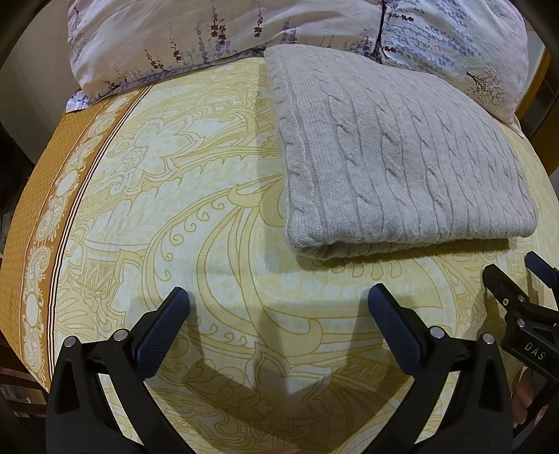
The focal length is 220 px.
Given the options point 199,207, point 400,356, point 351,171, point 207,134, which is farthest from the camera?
point 207,134

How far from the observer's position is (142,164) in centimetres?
14.7

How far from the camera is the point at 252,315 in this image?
3.92 inches

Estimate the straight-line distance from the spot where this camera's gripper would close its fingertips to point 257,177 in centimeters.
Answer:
6.7

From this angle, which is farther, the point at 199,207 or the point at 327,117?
the point at 199,207

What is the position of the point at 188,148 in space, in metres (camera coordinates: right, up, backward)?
(-0.070, 0.062, -0.151)

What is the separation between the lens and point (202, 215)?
0.407 feet

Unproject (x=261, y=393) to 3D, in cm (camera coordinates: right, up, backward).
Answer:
(-0.9, -8.1, -8.3)

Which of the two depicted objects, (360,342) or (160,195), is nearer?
(360,342)

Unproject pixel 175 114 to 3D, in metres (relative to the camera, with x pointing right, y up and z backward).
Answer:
(-0.103, 0.112, -0.176)

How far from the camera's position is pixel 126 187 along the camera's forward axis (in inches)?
5.42

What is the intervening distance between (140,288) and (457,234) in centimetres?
18.6

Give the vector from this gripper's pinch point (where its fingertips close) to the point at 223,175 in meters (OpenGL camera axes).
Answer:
(-0.036, 0.068, -0.006)

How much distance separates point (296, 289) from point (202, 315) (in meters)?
0.051

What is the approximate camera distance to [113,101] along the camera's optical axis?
0.217 metres

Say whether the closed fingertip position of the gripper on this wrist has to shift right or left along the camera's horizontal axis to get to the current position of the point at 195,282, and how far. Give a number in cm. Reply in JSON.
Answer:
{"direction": "left", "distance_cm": 4.4}

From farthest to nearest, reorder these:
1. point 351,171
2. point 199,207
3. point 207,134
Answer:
point 207,134 > point 199,207 > point 351,171

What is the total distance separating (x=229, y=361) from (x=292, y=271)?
0.057 meters

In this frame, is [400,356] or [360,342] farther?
[360,342]

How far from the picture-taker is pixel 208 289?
10.6 cm

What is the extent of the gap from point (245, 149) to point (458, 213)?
5.60 inches

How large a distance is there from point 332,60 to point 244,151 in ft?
0.345

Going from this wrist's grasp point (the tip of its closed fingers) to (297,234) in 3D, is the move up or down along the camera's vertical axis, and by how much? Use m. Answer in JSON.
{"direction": "up", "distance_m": 0.032}

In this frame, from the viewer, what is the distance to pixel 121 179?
0.465 feet

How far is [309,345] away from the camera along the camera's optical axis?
9.2 cm

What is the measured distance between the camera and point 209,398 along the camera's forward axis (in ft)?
0.264
